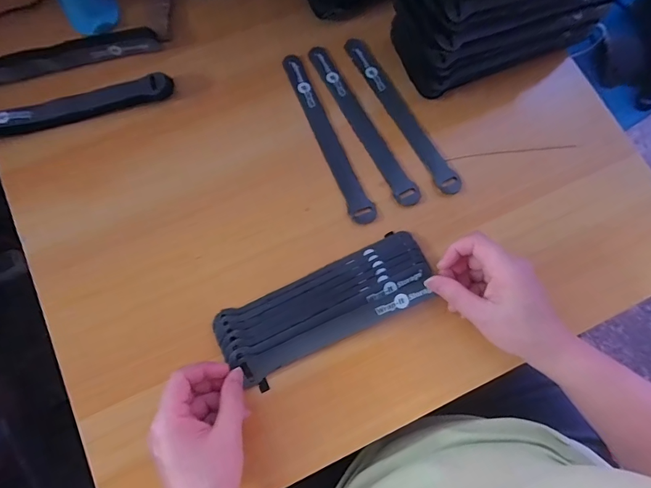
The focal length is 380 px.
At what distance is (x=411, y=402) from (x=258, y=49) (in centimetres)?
40.2

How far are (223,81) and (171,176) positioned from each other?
122 mm

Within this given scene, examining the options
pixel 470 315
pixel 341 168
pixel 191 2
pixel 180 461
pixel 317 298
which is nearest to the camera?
pixel 180 461

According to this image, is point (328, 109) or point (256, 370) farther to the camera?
point (328, 109)

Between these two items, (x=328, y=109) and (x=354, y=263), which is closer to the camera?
(x=354, y=263)

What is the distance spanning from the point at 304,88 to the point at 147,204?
20.6cm

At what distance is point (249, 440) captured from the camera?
1.045 ft

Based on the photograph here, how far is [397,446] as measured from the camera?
14.07 inches

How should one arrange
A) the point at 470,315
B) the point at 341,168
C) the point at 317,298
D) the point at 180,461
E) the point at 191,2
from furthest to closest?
the point at 191,2, the point at 341,168, the point at 317,298, the point at 470,315, the point at 180,461

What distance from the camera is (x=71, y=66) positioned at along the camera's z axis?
41.6cm

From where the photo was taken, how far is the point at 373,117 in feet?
1.326

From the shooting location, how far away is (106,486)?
0.316m

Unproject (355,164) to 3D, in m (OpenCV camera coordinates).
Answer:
(0.031, -0.082, 0.388)

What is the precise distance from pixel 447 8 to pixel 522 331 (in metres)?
0.270

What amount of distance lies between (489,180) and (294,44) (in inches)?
10.39

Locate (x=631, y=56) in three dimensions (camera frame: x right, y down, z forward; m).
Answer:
(0.462, -0.283, 0.571)

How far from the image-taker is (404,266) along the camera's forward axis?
35.4 cm

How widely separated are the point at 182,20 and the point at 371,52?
225mm

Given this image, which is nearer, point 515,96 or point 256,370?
point 256,370

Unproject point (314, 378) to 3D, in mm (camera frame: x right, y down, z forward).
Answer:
(-10, 121, 341)

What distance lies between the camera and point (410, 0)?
0.354 m

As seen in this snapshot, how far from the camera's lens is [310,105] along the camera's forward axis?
15.98 inches

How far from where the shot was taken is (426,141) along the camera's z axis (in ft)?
1.294
